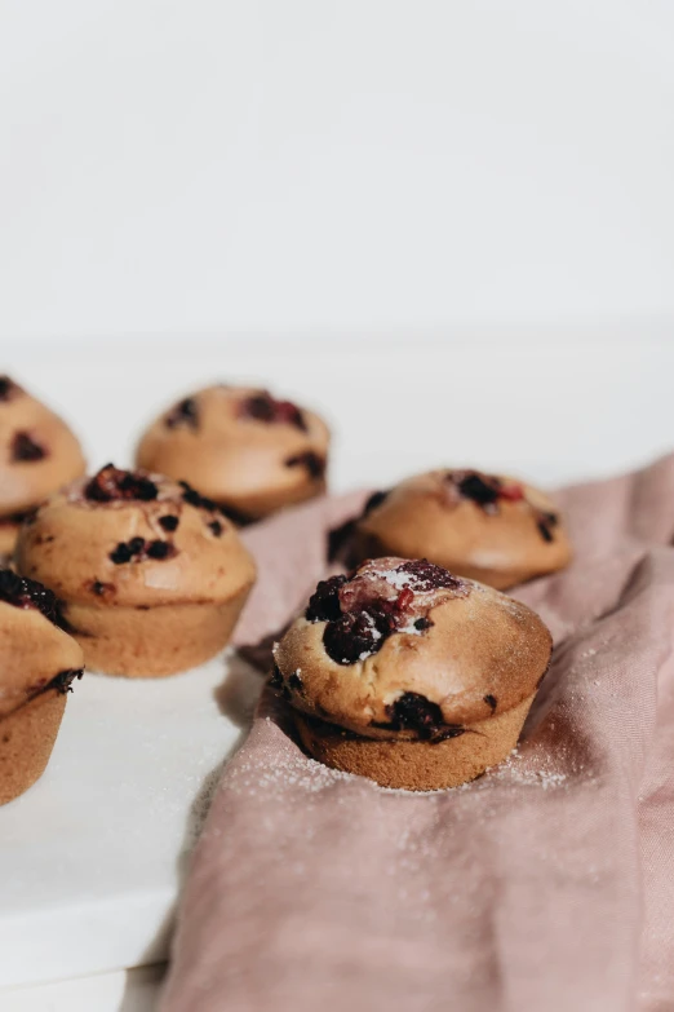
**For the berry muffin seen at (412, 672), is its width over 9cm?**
No

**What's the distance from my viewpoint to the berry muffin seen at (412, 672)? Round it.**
About 38cm

